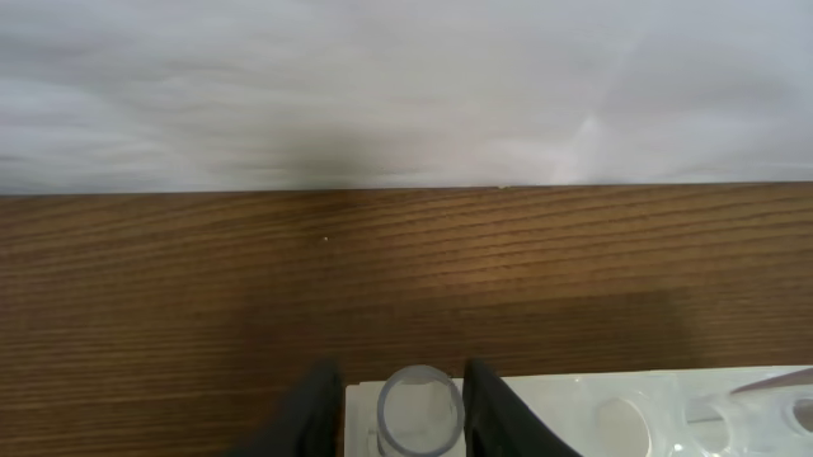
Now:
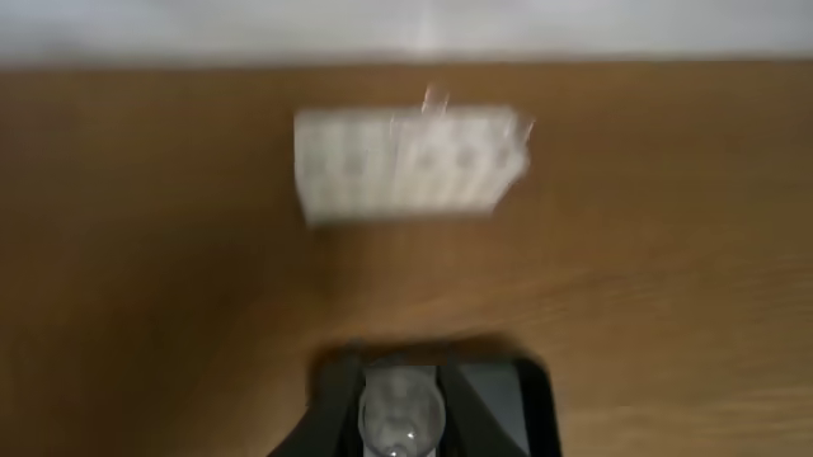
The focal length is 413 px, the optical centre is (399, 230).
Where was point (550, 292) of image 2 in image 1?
out of view
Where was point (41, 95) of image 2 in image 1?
out of view
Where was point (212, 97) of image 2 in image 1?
[195, 277]
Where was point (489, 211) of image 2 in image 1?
out of view
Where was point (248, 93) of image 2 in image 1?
[257, 268]
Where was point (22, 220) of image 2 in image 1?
out of view
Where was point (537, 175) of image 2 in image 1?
out of view
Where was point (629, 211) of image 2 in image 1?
out of view
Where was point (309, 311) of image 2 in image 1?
out of view
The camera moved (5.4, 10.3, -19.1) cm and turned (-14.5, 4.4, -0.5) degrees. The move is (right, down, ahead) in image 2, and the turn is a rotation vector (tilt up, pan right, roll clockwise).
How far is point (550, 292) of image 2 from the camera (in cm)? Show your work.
Same point in image 1: out of view, so can't triangulate
Depth ≈ 38.5 cm
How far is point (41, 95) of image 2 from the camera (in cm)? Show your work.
Same point in image 1: out of view, so can't triangulate
Depth ≈ 39.6 cm
